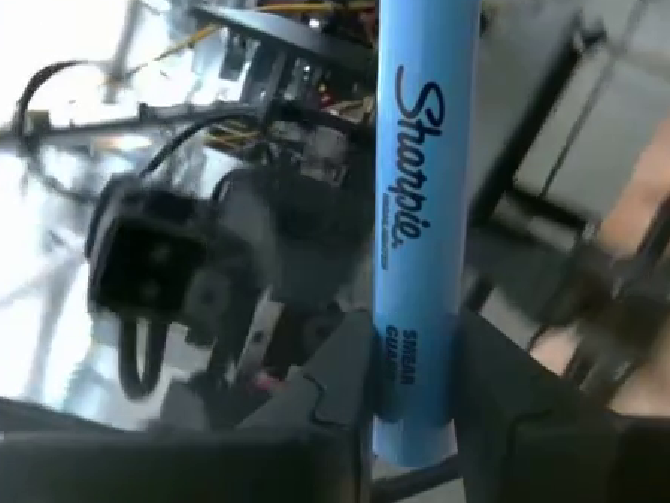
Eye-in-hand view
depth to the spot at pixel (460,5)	7.6 centimetres.
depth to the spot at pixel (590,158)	221.3 centimetres.
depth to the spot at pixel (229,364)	20.8 centimetres.
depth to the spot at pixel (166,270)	22.2 centimetres.
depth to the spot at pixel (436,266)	8.7 centimetres.
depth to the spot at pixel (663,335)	51.4 centimetres.
